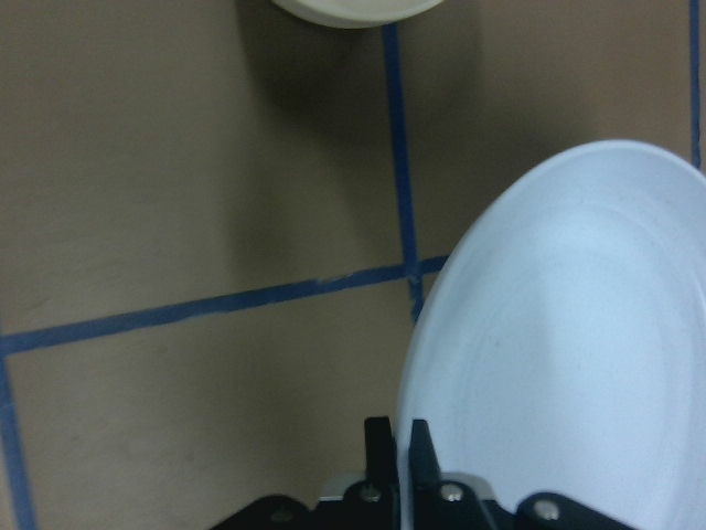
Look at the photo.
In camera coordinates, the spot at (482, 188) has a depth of 32.5cm.
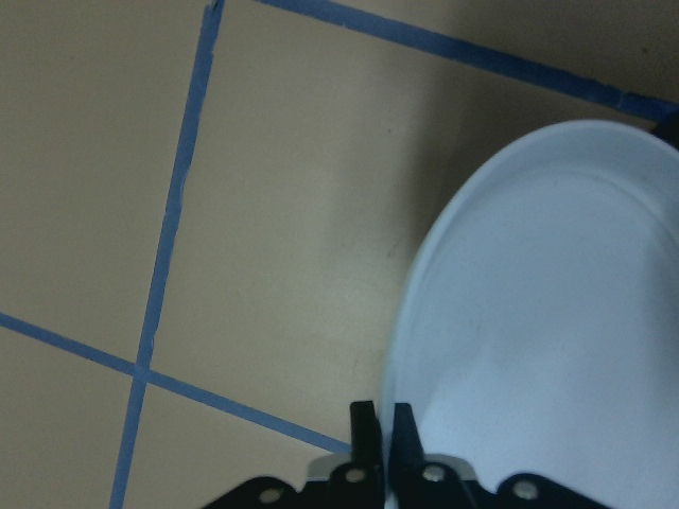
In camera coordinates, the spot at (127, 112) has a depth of 27.5cm.
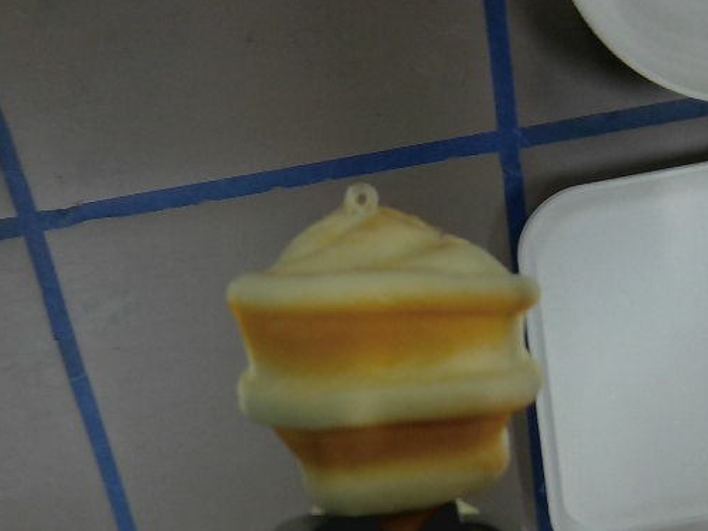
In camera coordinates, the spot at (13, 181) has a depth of 31.2cm.
